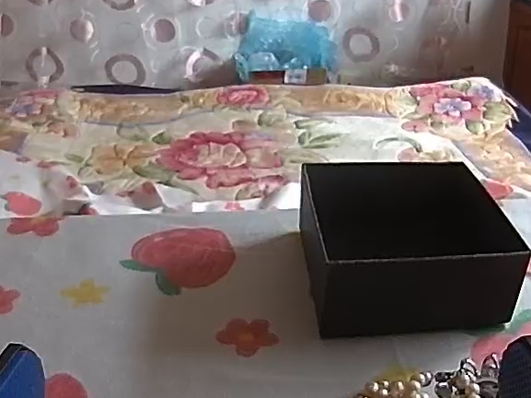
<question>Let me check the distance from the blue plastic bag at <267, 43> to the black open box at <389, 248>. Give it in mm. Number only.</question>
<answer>1848</answer>
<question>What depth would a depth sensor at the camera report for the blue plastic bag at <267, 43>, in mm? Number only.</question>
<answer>2158</answer>
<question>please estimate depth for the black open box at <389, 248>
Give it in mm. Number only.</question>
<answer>414</answer>
